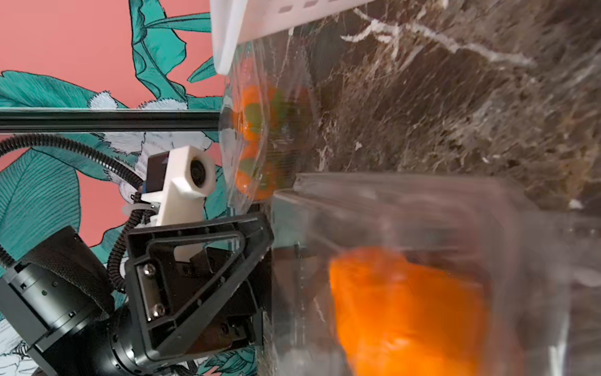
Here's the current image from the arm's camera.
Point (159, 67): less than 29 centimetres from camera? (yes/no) no
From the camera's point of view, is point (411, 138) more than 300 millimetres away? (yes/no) no
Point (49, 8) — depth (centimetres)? In camera coordinates, point (49, 8) has a depth of 46.4 centimetres.
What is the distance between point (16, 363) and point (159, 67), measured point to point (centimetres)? distance from point (16, 363) to point (159, 67) is roughly 57.3 centimetres
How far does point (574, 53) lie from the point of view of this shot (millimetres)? Point (574, 53) appears at a camera distance of 142 millimetres.
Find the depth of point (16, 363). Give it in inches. The z-distance from the camera to point (16, 363) is 20.9 inches.
